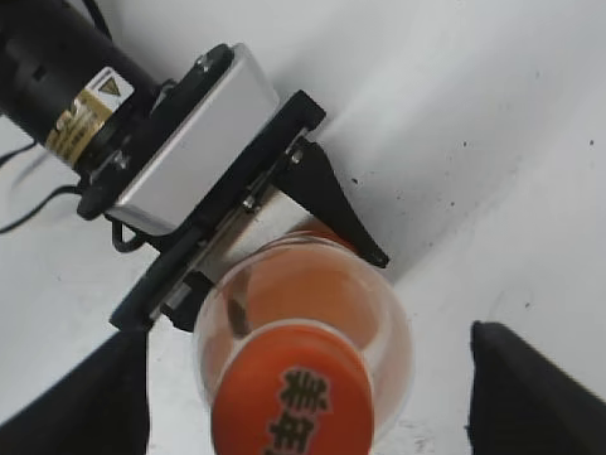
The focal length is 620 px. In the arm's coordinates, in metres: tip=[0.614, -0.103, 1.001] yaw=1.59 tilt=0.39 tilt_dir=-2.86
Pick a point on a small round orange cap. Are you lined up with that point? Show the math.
Small round orange cap: pixel (291, 431)
Spot straight below the gripper: (310, 377)
Gap right in the picture ≈ -0.002 m
Gap up in the picture ≈ -0.006 m
Picture right, in the arm's axes = (cos(yaw), sin(yaw)) = (cos(1.59), sin(1.59)) = (-0.019, 1.000)
Picture up, in the arm's axes = (-sin(yaw), cos(yaw)) = (-1.000, -0.019)
Move = gap right × picture right + gap up × picture up = -0.002 × (-0.019, 1.000) + (-0.006) × (-1.000, -0.019) = (0.006, -0.002) m
Goal = tip + move = (0.614, -0.103) + (0.006, -0.002) = (0.620, -0.105) m
Length of the move = √(0.006² + (-0.002)²) = 0.006 m
Lined up (within 0.02 m)? 0.006 < 0.02, so yes
